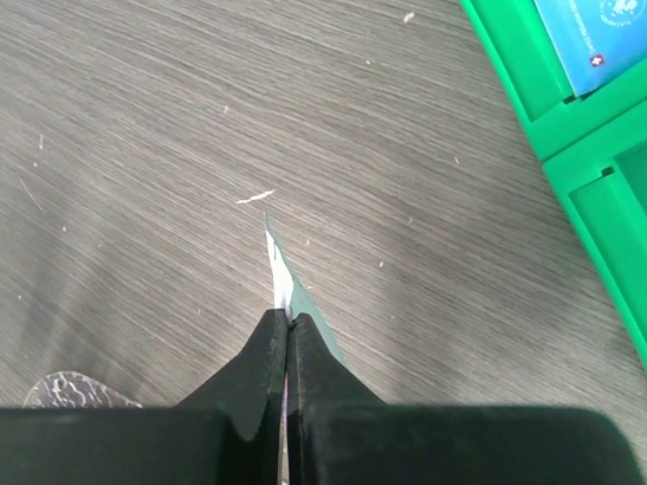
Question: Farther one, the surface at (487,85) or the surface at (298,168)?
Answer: the surface at (298,168)

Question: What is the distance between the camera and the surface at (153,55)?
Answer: 12.7 inches

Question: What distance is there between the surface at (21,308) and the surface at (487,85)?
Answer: 14.1 inches

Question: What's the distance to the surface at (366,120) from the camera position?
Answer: 10.6 inches

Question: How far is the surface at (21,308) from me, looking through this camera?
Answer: 14.8 inches

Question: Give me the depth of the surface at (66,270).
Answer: 14.1 inches

